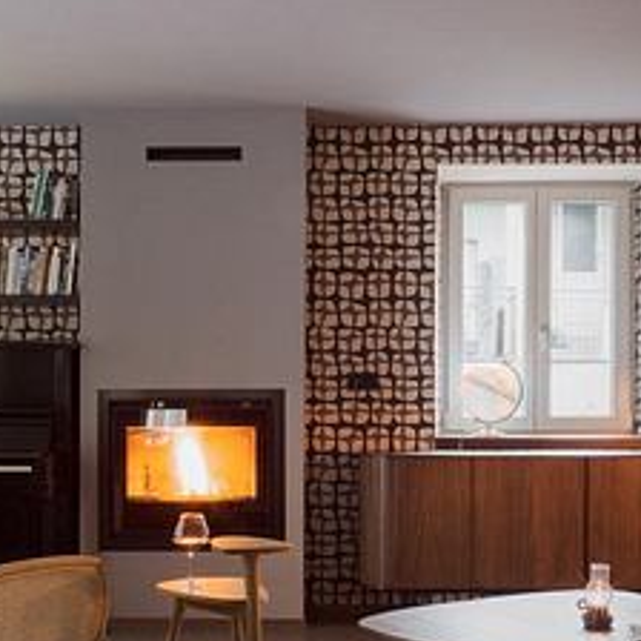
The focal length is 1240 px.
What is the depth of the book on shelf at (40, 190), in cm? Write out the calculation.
Opposite edges: (43, 168), (36, 219)
Actual size ~ 26.1 cm
Size in pixels = sqrt((43 - 36)**2 + (219 - 168)**2) = 51 px
Distance = focal length * actual size / size in pixels = 1240 * 26.1 / 51 = 634.6 cm
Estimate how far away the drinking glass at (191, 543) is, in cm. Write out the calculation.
Opposite edges: (198, 511), (185, 590)
Actual size ~ 28.0 cm
Size in pixels = sqrt((198 - 185)**2 + (590 - 511)**2) = 80 px
Distance = focal length * actual size / size in pixels = 1240 * 28.0 / 80 = 434.0 cm
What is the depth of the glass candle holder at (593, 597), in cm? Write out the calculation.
Opposite edges: (594, 562), (596, 632)
Actual size ~ 21.6 cm
Size in pixels = sqrt((596 - 594)**2 + (632 - 562)**2) = 70 px
Distance = focal length * actual size / size in pixels = 1240 * 21.6 / 70 = 382.6 cm
